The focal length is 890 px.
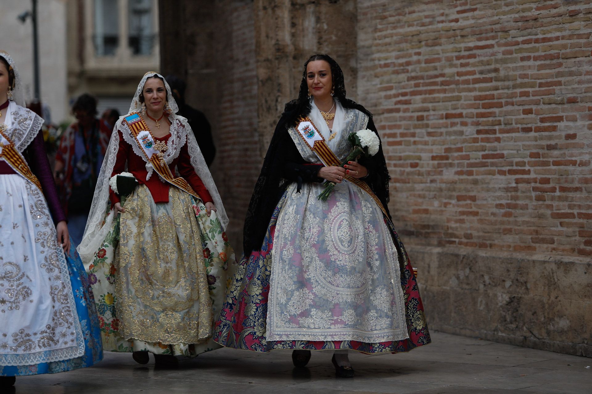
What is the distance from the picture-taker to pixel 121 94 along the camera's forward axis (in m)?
35.0

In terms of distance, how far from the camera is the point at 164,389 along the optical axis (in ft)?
18.1

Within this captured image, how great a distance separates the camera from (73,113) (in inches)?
371

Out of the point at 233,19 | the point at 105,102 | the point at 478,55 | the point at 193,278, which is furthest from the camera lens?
the point at 105,102

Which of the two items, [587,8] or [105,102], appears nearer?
[587,8]

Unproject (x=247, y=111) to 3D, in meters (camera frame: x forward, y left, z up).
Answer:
(11.02, 0.60, 1.06)

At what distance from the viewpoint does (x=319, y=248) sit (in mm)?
5836

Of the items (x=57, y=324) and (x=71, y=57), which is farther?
(x=71, y=57)

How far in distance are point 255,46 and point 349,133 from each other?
11.3 ft

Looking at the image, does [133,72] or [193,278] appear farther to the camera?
[133,72]

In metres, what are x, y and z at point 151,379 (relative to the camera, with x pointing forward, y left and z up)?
(5.88, 0.95, -1.20)

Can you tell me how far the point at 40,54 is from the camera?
3294cm

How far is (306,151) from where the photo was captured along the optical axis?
611 cm

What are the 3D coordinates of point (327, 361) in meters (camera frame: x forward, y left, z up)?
(6.58, -0.24, -1.22)

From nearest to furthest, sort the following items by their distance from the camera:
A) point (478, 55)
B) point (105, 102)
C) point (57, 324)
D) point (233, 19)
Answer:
point (57, 324), point (478, 55), point (233, 19), point (105, 102)

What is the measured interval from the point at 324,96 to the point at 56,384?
103 inches

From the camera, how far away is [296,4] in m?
9.02

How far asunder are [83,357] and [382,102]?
169 inches

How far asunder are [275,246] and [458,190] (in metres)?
2.49

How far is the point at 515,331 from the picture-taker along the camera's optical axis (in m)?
7.26

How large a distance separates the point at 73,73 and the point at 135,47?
2739 millimetres

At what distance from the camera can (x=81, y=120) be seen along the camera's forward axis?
946cm

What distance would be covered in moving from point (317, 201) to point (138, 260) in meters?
1.33
